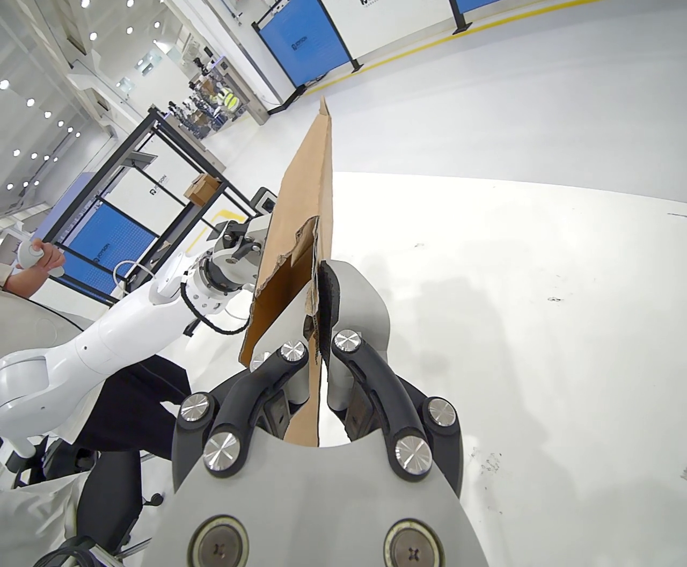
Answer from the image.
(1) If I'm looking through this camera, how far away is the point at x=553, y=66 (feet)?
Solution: 4.0 ft.
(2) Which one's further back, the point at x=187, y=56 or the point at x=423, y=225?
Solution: The point at x=187, y=56.
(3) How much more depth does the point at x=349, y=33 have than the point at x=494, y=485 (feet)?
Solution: 8.2 ft.
